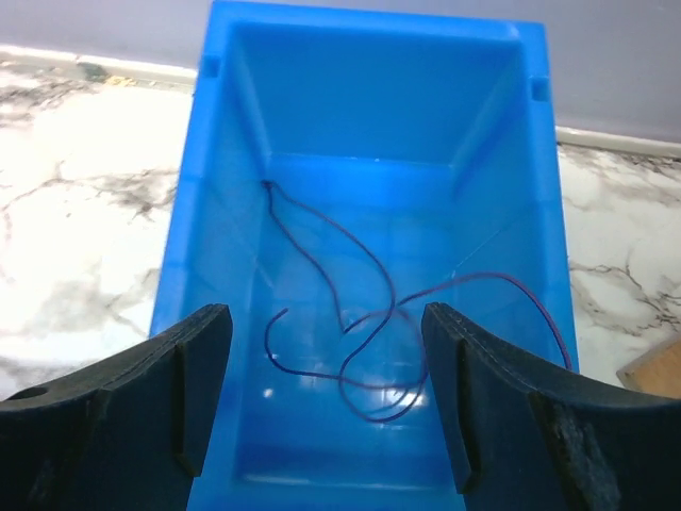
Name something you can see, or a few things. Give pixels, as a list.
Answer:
- single purple cable (366, 343)

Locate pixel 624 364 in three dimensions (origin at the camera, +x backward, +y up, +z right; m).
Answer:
(-0.257, -0.067, 0.175)

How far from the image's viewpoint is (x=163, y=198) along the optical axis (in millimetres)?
278

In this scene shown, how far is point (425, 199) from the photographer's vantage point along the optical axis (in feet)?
0.914

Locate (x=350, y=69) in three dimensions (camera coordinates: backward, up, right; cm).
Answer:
(-20.4, 9.2, 0.4)

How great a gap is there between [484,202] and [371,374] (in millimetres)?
117

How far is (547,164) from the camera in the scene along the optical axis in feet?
0.558

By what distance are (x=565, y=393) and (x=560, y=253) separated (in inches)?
4.11

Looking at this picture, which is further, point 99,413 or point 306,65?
point 306,65

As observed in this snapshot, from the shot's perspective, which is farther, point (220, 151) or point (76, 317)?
point (76, 317)

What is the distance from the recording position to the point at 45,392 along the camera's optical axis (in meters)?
0.072

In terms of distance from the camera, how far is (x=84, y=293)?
259mm

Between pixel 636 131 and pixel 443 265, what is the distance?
0.604 feet

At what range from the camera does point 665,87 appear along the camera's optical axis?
26.6 cm

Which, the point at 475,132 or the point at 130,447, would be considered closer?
the point at 130,447

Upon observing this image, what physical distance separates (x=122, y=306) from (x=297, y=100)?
16.4 centimetres

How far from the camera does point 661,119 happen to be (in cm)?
29.2

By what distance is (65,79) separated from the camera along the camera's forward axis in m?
0.301
